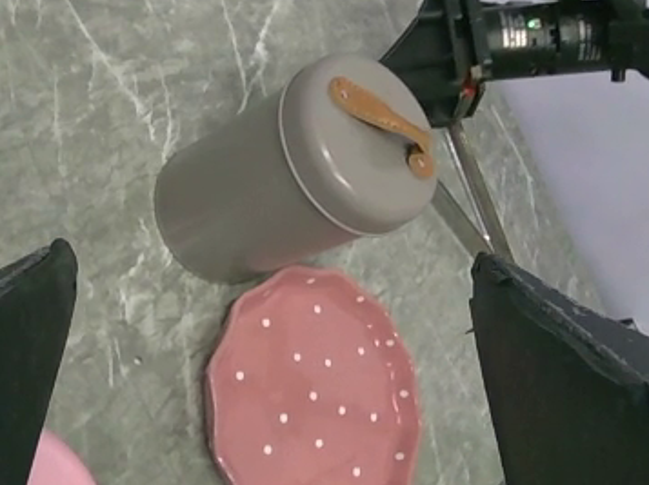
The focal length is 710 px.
Question: whats the distance to the lid from the gripper fingers
(a) 2.9 inches
(b) 1.6 inches
(c) 9.4 inches
(d) 5.2 inches
Answer: c

Question: So is the pink plate seen at x=311, y=404 left of the fingers, or right of them?
(a) right
(b) left
Answer: a

Question: how far ahead along the gripper direction is the pink plate seen at x=311, y=404
(a) 2.3 inches
(b) 1.2 inches
(c) 4.7 inches
Answer: c

